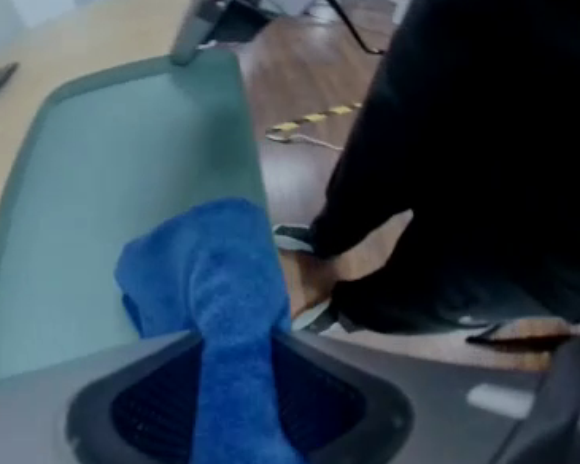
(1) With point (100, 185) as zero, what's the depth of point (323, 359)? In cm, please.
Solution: Around -6.0cm
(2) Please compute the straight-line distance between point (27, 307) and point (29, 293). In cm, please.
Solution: Around 1.1cm
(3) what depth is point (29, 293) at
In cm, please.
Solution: Around 10.6cm
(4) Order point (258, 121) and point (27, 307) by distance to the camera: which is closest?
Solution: Point (27, 307)
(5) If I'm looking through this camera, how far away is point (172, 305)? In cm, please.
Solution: Around 10.9cm
